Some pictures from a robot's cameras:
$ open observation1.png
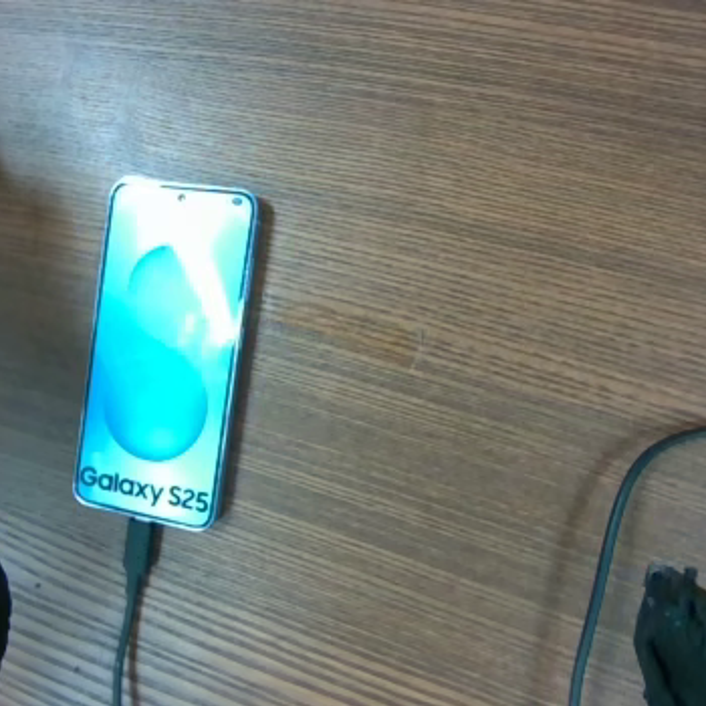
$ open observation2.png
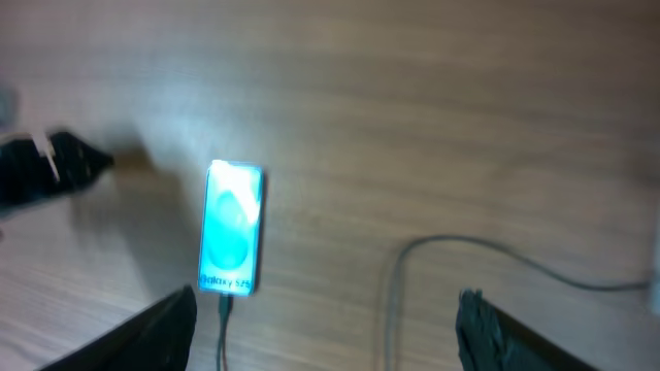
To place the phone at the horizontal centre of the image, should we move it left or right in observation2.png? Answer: right
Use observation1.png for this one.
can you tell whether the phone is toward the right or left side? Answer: left
